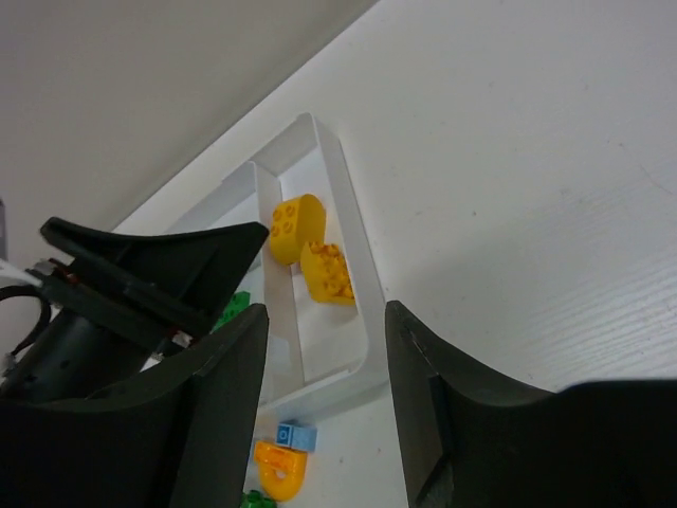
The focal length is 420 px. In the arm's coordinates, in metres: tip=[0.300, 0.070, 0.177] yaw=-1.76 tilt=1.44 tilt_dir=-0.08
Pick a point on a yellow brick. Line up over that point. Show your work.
Yellow brick: pixel (299, 217)
Going straight down, the gripper lands at: (489, 388)
Error right in the picture ≈ -0.122 m
Error up in the picture ≈ 0.155 m
Picture right, in the arm's axes = (cos(yaw), sin(yaw)) = (cos(-1.76), sin(-1.76)) = (-0.188, -0.982)
Picture up, in the arm's axes = (-sin(yaw), cos(yaw)) = (0.982, -0.188)
Move = error right × picture right + error up × picture up = -0.122 × (-0.188, -0.982) + 0.155 × (0.982, -0.188) = (0.175, 0.091) m
Goal = tip + move = (0.300, 0.070) + (0.175, 0.091) = (0.475, 0.161) m
Length of the move = √(0.175² + 0.091²) = 0.197 m
Already lined up (within 0.02 m)? 0.197 ≥ 0.02, so no
